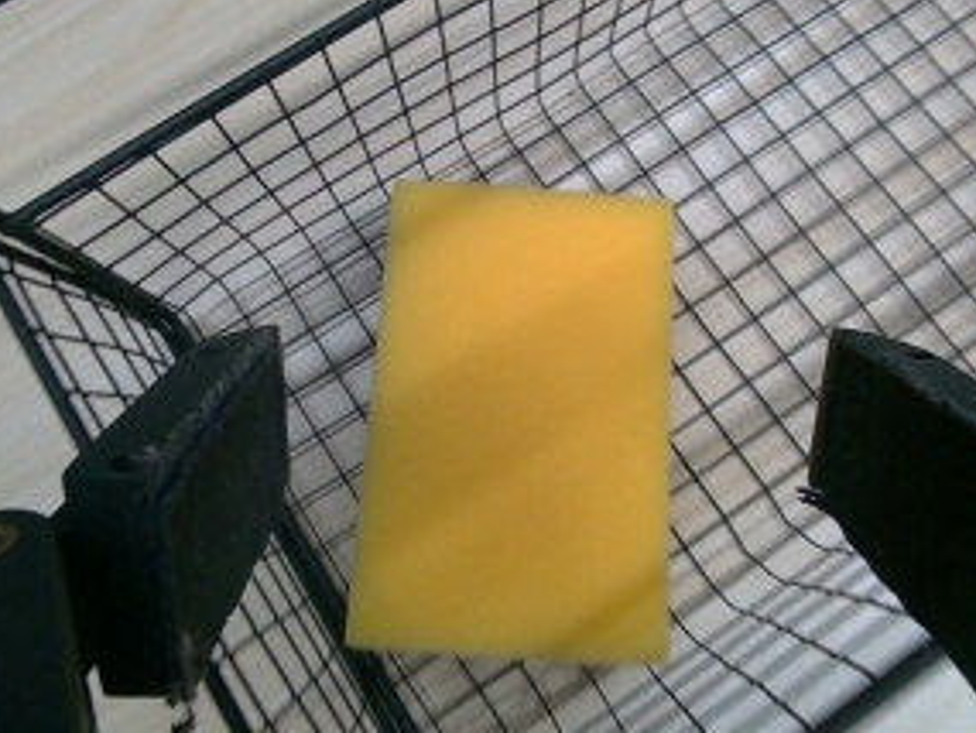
Operator: Please work out how wide the sponge is. (Unit: centimeters)
Robot: 6.7
Operator: From end to end, how long is the sponge, in centimeters?
Robot: 10.6
